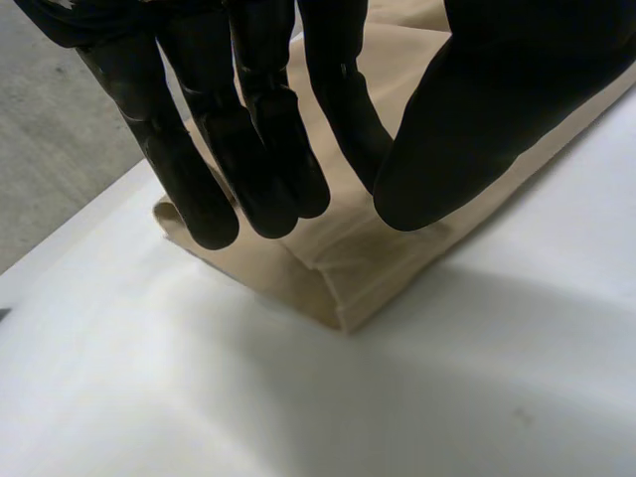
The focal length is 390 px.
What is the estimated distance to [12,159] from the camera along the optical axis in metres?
0.494

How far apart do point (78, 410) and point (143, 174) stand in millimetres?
384

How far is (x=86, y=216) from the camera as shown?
48.3 cm

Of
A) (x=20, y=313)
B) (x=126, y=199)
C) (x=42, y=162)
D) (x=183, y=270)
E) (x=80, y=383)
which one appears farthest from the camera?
(x=42, y=162)

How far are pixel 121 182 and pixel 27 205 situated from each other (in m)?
0.119

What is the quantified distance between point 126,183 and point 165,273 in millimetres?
339

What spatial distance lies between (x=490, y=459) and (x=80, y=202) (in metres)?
0.601

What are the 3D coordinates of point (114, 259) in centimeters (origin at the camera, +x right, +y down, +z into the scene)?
(-15.7, 1.4, 29.8)

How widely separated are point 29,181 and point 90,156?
0.083 metres

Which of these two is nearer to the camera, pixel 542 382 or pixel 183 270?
pixel 542 382

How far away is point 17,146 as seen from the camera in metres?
0.496

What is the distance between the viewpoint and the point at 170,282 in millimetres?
223

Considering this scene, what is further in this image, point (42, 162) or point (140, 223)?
point (42, 162)

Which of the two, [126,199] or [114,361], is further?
[126,199]

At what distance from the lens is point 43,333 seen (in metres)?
0.259

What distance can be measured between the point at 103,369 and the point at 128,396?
3.5 centimetres

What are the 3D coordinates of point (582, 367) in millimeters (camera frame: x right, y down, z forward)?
(80, 38, 117)

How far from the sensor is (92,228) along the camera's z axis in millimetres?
417

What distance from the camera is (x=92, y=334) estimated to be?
8.77 inches

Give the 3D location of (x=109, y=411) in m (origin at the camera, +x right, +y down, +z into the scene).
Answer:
(-0.088, 0.072, 0.163)

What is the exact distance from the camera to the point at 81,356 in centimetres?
21.0

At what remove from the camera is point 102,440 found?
0.152 meters

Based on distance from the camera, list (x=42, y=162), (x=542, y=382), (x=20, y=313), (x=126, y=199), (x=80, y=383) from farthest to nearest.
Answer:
(x=42, y=162) > (x=126, y=199) > (x=20, y=313) > (x=80, y=383) > (x=542, y=382)
